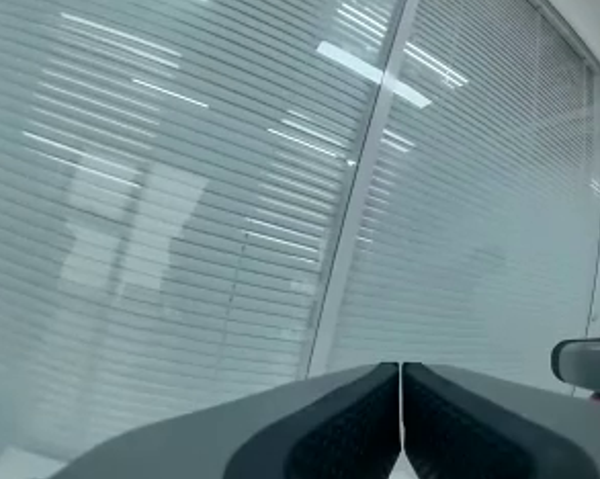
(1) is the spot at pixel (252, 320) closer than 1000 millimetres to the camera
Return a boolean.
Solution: True
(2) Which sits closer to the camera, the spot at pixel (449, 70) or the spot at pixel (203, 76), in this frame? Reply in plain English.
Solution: For the spot at pixel (449, 70) versus the spot at pixel (203, 76), closer to the camera is the spot at pixel (203, 76).
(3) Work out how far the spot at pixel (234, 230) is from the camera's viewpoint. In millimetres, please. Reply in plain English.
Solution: The spot at pixel (234, 230) has a depth from the camera of 545 millimetres.
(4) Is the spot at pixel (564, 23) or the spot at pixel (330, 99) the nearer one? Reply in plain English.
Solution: In this photo, of the spot at pixel (564, 23) and the spot at pixel (330, 99), the one closer to the camera is the spot at pixel (330, 99).
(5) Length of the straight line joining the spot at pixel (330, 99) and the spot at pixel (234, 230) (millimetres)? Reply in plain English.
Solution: The distance separating the spot at pixel (330, 99) and the spot at pixel (234, 230) is roughly 307 millimetres.
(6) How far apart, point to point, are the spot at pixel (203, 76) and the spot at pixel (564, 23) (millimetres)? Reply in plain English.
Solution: The spot at pixel (564, 23) lies at a distance from the spot at pixel (203, 76) of about 1357 millimetres.
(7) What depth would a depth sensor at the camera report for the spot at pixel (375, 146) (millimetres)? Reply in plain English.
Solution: The distance between the lens and the spot at pixel (375, 146) is 569 millimetres.
